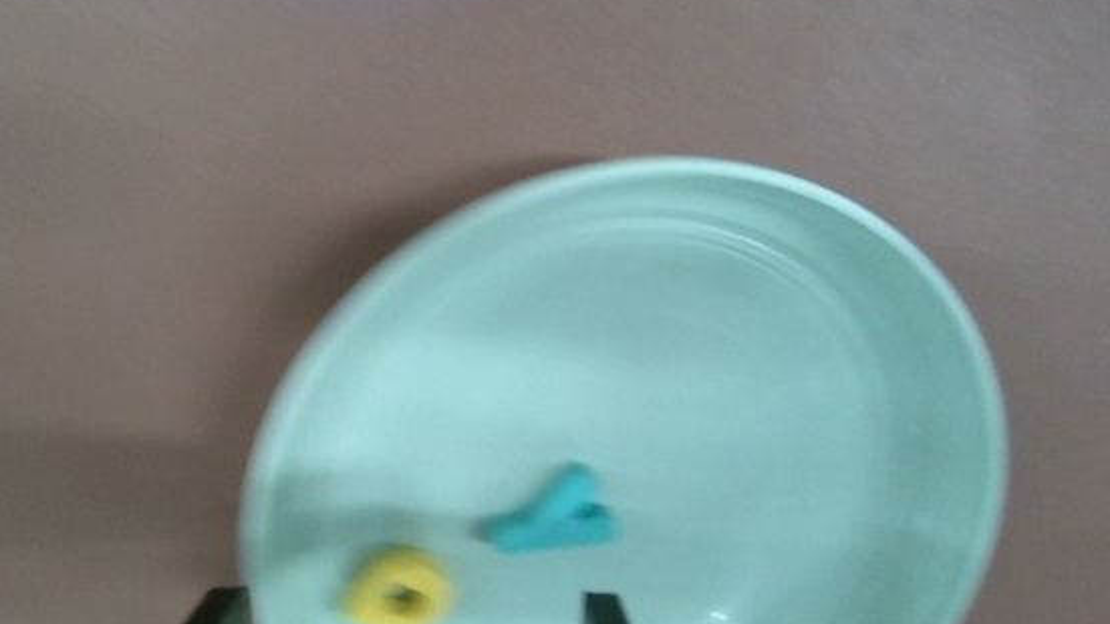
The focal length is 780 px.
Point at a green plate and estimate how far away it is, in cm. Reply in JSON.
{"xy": [718, 335], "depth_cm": 20.8}
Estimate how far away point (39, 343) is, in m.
0.192
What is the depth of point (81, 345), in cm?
19.4
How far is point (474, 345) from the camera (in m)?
0.200
